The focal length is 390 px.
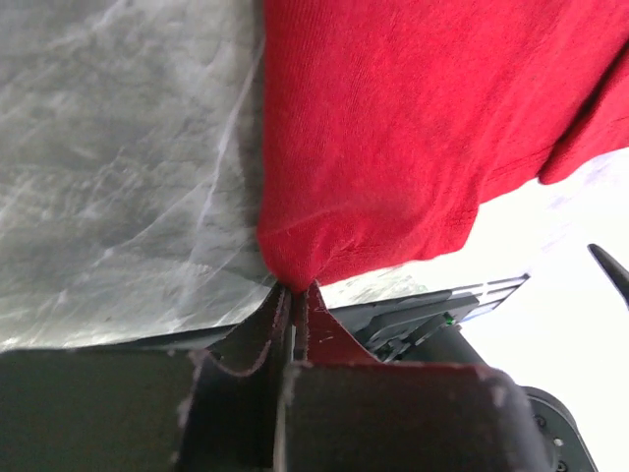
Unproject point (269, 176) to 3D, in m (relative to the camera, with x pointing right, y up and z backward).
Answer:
(-0.011, 0.016, -0.098)

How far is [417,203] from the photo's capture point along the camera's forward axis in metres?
0.146

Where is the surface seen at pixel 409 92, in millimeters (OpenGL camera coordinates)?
(27, 40, -106)

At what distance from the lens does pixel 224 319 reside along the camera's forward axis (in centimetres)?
14.6

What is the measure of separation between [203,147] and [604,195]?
0.453m

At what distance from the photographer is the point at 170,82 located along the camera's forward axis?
0.070 meters

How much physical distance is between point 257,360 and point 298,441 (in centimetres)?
4.2

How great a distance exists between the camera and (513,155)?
181mm

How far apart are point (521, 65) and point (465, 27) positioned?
38 millimetres

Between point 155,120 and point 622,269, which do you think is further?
point 622,269

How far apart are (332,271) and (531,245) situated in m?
0.304

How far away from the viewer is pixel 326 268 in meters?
0.151

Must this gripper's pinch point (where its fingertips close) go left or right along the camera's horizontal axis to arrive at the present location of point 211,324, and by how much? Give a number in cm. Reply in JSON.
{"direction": "left", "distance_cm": 3.2}

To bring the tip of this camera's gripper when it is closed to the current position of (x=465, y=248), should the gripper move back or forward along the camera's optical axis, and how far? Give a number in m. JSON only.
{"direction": "forward", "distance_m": 0.104}

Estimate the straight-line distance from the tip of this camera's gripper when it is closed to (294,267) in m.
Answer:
0.021

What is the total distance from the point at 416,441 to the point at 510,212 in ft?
0.848

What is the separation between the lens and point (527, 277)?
0.530 metres

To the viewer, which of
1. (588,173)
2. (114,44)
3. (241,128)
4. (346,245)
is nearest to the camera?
(114,44)

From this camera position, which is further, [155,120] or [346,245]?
[346,245]

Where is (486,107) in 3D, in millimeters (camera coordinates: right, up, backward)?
(60, 45, -132)

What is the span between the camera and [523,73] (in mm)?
128

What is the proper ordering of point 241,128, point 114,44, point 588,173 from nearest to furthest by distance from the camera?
1. point 114,44
2. point 241,128
3. point 588,173

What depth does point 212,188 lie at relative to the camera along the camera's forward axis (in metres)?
0.095

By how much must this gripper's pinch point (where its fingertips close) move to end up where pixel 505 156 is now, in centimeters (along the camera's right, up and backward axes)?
(9.5, 5.6, -2.8)

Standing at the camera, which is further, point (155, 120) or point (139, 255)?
point (139, 255)

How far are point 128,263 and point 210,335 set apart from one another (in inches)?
2.34

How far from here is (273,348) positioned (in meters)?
0.080
